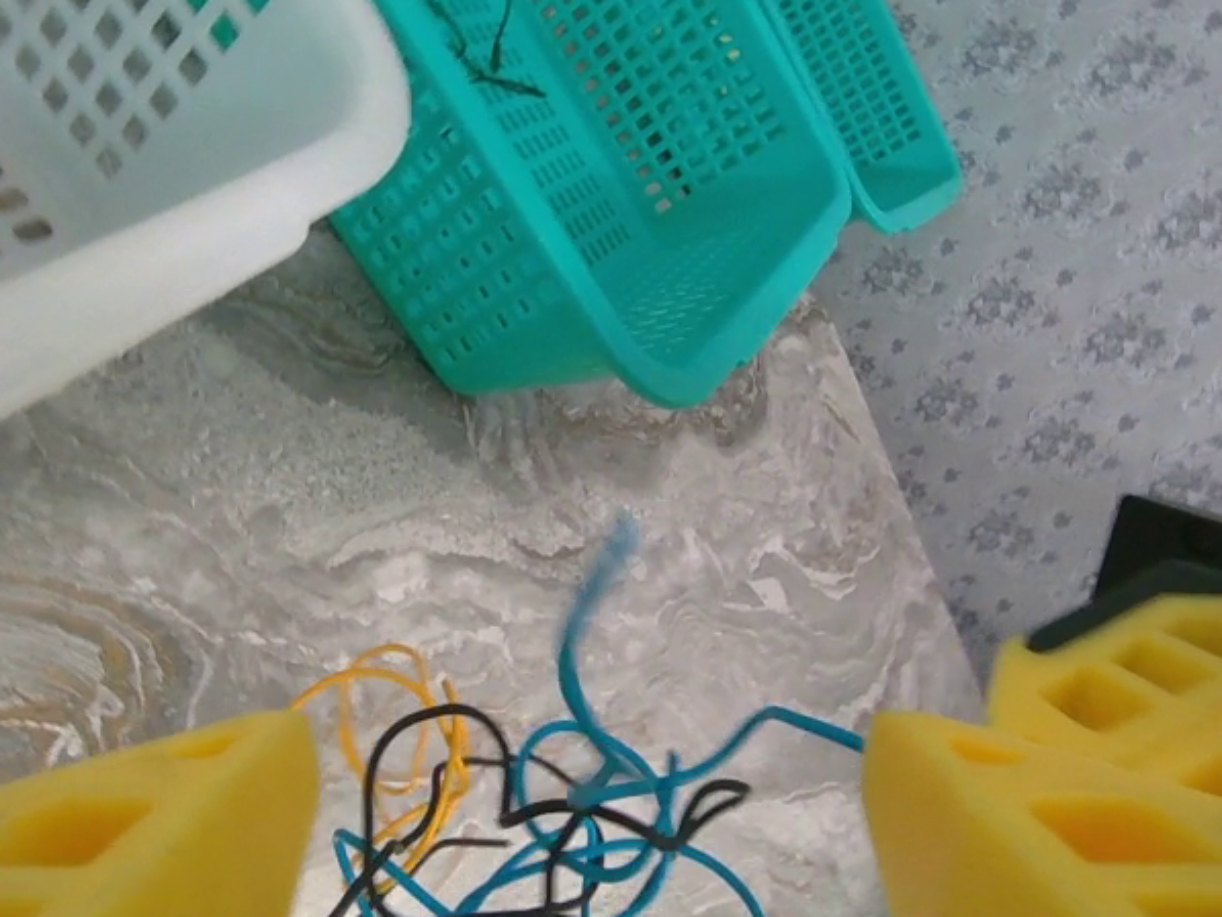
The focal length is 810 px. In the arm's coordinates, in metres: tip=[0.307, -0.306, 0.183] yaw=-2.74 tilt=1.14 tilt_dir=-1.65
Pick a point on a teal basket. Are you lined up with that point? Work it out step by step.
Teal basket: at (615, 197)
Spot straight below the gripper: (121, 820)
Gap right in the image ~ 0.168 m
Gap up in the image ~ 0.319 m
Image right, in the arm's axes = (cos(yaw), sin(yaw)) = (cos(-2.74), sin(-2.74)) = (-0.920, -0.391)
Image up, in the arm's axes = (-sin(yaw), cos(yaw)) = (0.391, -0.920)
Move = gap right * image right + gap up * image up = 0.168 * (-0.920, -0.391) + 0.319 * (0.391, -0.920) = (-0.030, -0.359) m
Goal = tip + move = (0.307, -0.306) + (-0.030, -0.359) = (0.277, -0.665) m
Length of the move = sqrt((-0.030)**2 + (-0.359)**2) = 0.360 m
Lined up (within 0.02 m)? 0.360 >= 0.02, so no
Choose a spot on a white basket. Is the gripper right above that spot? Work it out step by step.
White basket: at (138, 129)
Spot straight below the gripper: (121, 820)
Gap right in the image ~ -0.051 m (measured in the arm's xy plane; from this camera angle, the point appears right of the landing spot)
Gap up in the image ~ 0.166 m
Image right, in the arm's axes = (cos(yaw), sin(yaw)) = (cos(-2.74), sin(-2.74)) = (-0.920, -0.391)
Image up, in the arm's axes = (-sin(yaw), cos(yaw)) = (0.391, -0.920)
Move = gap right * image right + gap up * image up = -0.051 * (-0.920, -0.391) + 0.166 * (0.391, -0.920) = (0.112, -0.133) m
Goal = tip + move = (0.307, -0.306) + (0.112, -0.133) = (0.419, -0.439) m
Length of the move = sqrt(0.112**2 + (-0.133)**2) = 0.174 m
Lined up (within 0.02 m)? 0.174 >= 0.02, so no
